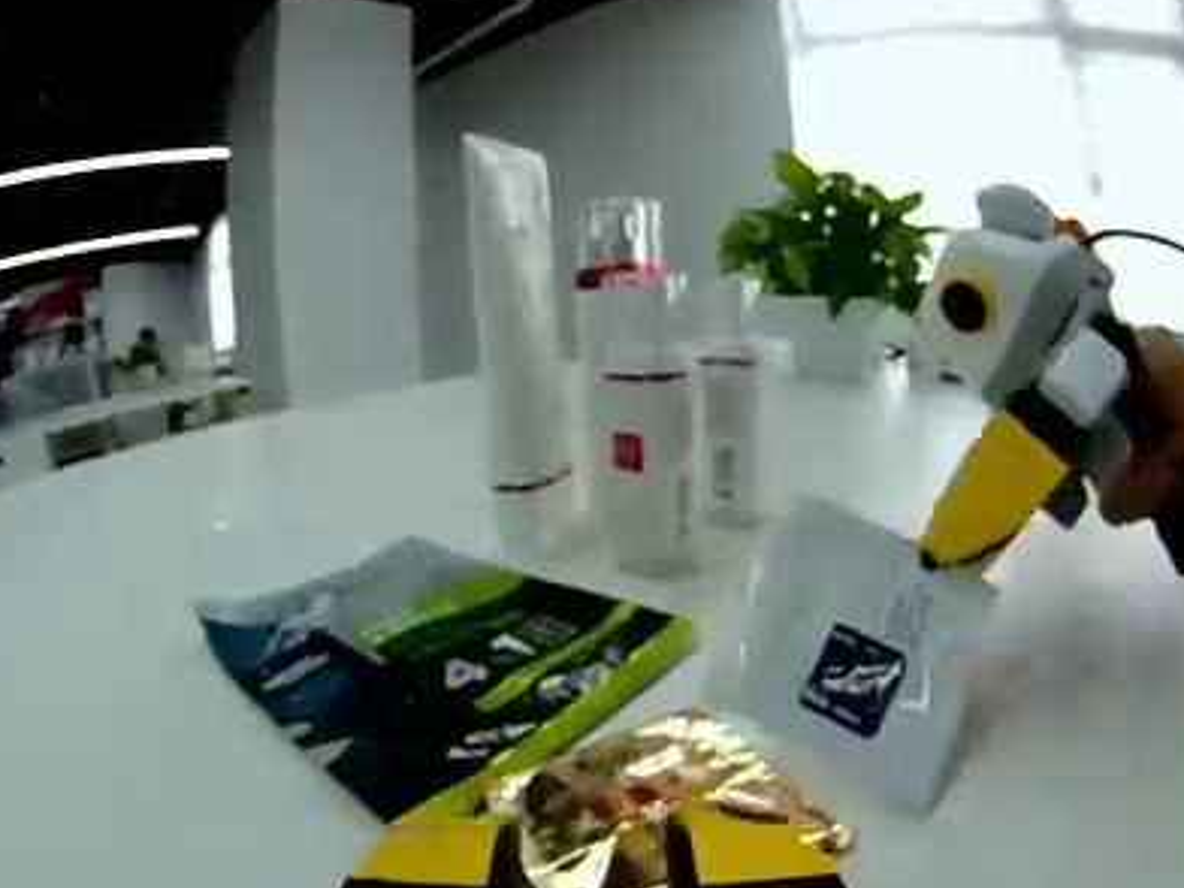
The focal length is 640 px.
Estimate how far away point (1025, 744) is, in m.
0.137
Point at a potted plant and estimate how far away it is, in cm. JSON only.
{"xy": [838, 252], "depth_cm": 82.6}
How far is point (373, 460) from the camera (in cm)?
50.1
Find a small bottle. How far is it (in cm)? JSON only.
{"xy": [723, 363], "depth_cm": 28.6}
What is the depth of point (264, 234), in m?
2.255
